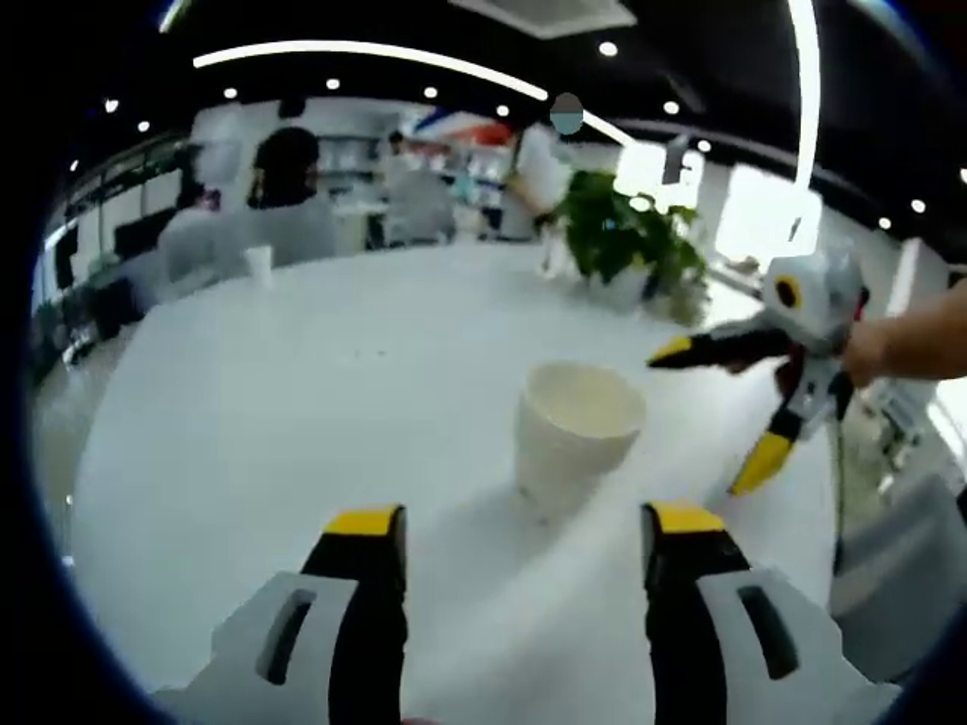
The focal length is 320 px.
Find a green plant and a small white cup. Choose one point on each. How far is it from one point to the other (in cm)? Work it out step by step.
Green plant: at (612, 234), depth ≈ 60.7 cm
Small white cup: at (579, 411), depth ≈ 20.6 cm
Offset across the image ≈ 34.6 cm
Depth offset = 60.7 - 20.6 = 40.1 cm
Total distance = √(offset across the image² + depth offset²) = √(34.6² + 40.1²) = 53.0 cm
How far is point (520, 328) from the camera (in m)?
0.52
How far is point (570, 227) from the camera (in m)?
0.68
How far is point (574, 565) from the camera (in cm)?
19.6
